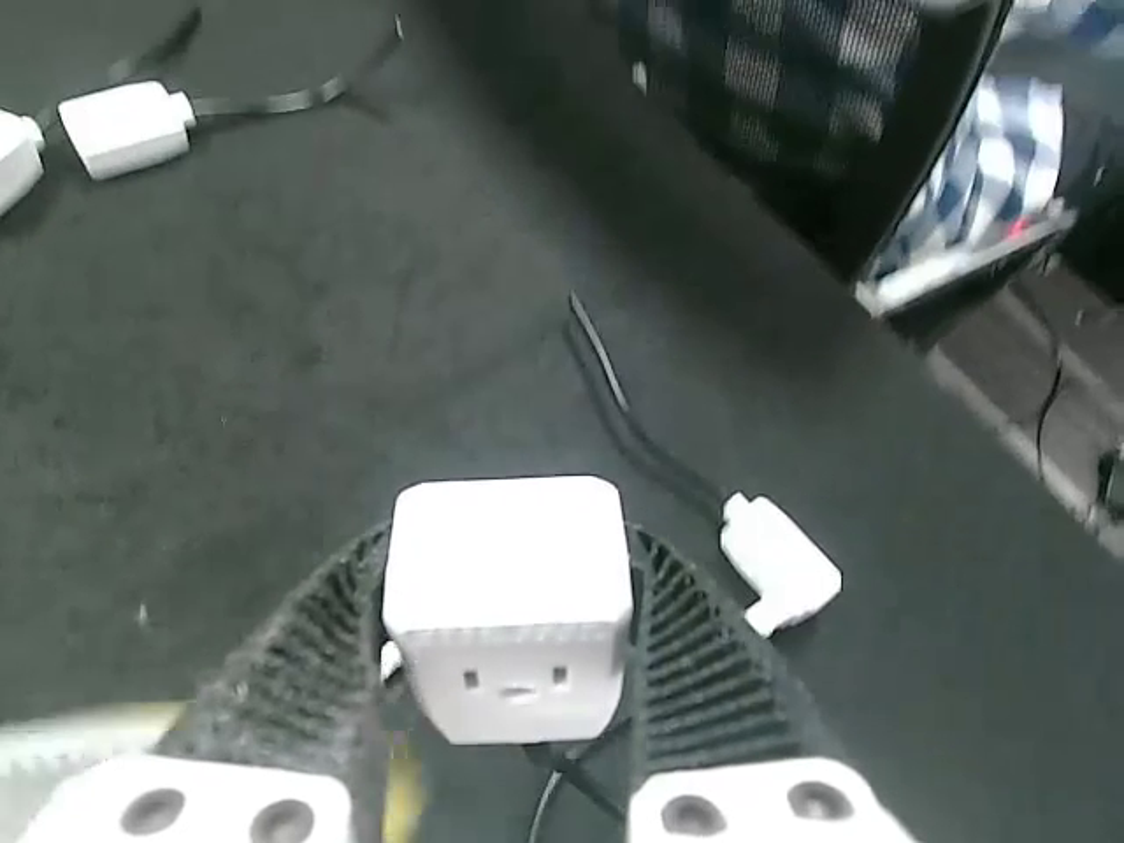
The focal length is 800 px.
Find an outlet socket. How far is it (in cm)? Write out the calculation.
Position in the image: (511, 615)
Opposite edges: (383, 616), (632, 606)
Apparent size = √((632 − 383)² + (616 − 606)²) = 249 px
Physical size ≈ 3.4 cm
Distance = focal length × physical size ÷ apparent size = 800 × 3.4 ÷ 249 = 10.9 cm
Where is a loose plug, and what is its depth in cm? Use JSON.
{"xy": [782, 566], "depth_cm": 35.1}
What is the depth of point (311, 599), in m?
0.10
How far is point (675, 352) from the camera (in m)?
0.42
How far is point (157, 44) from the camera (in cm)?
43.9
